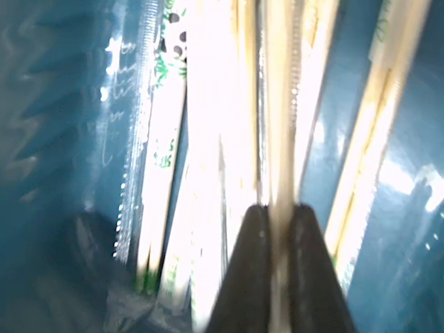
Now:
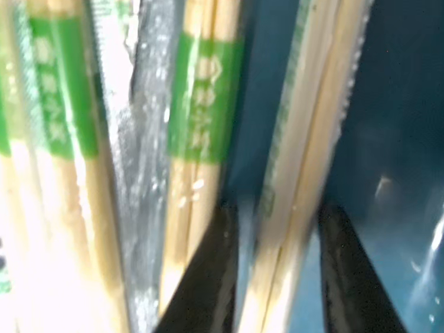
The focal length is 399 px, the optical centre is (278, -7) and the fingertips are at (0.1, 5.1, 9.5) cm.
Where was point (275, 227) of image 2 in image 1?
[386, 52]
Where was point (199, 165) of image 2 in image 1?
out of view
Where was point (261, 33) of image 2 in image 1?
out of view
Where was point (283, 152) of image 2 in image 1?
out of view
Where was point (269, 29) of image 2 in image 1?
out of view
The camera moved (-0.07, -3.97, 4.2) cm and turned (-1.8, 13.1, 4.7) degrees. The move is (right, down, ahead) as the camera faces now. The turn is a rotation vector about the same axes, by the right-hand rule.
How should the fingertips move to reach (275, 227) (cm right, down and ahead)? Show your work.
Match in image 1: (386, 52)
Lens distortion: small
Corrected for the turn = (386, 52) rotated by (1.8, -13.1, -4.7) degrees = (296, 32)
Shift in y = 32 − 227 = -195 px
Pixels from centre = 32 − (-7) = 39 px
Depth = (focal length × move down − pixels from centre × move ahead) ÷ shift = (399 × (-3.97) − 39 × 4.2) ÷ (-195) = (-1584.03 − 163.8) ÷ (-195) = -1747.83 ÷ (-195) = 9.0 cm
Right of the camera ≈ -0.1 cm
Down from the camera ≈ 4.9 cm
Offset = (right, down, depth) − fingertips = (-0.1, 4.9, 9.0) − (0.1, 5.1, 9.5) = (-0.2, -0.2, -0.5) cm
Would the fingertips close on that exact spot? yes
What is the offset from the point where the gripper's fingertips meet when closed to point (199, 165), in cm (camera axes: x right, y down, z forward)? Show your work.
Match in image 1: out of view, so can't triangulate
Estimated depth ≈ 8.5 cm
Right of the camera ≈ -1.7 cm
Down from the camera ≈ 3.4 cm
Offset = (right, down, depth) − fingertips = (-1.7, 3.4, 8.5) − (0.1, 5.1, 9.5) = (-1.8, -1.7, -1.0) cm
Would the fingertips close on that exact spot? no
